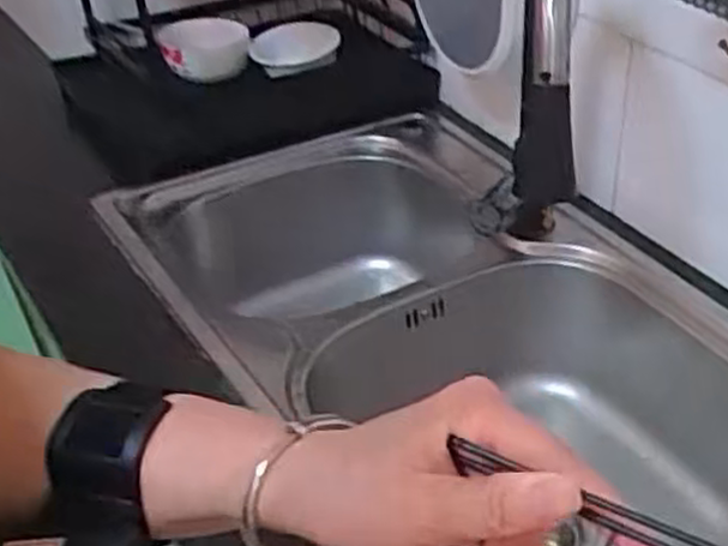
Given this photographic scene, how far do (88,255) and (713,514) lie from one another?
4.986 ft

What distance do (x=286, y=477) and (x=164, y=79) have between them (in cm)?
94.7

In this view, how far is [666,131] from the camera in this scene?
0.849m

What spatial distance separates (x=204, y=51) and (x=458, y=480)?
0.958m

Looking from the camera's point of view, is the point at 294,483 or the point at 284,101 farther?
the point at 284,101

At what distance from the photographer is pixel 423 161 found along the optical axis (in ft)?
3.628

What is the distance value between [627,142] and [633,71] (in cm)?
8.6

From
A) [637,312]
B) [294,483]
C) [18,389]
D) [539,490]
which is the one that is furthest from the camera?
[637,312]

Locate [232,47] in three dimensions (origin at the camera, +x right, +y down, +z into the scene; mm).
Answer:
(-147, -269, 1168)

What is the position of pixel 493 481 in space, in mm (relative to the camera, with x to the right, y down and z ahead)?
(43, 70, 294)

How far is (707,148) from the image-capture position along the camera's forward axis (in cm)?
81.3

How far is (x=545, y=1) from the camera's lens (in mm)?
650

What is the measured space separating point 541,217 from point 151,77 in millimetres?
542

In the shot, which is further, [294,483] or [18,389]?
[18,389]

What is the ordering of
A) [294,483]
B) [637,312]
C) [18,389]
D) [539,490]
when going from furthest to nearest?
[637,312], [18,389], [294,483], [539,490]

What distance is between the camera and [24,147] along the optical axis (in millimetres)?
1930

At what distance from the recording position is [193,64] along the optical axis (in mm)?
1187

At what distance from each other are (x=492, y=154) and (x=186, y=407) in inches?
30.73

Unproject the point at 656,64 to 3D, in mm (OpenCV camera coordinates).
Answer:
(276, -199, 819)

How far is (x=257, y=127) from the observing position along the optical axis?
1198 millimetres

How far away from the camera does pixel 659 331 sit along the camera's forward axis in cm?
87.0

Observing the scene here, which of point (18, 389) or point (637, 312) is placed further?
point (637, 312)

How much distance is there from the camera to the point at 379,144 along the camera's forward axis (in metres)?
1.130
